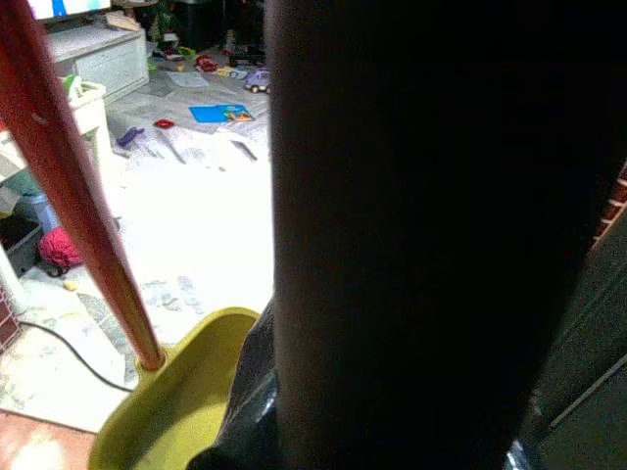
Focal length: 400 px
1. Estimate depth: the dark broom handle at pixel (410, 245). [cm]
6.0 centimetres
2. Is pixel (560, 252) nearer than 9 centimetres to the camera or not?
yes
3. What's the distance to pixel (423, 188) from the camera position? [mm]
58 millimetres
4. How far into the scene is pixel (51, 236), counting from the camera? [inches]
40.3 inches
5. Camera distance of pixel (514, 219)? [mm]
58 millimetres
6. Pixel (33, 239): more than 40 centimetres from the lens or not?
yes
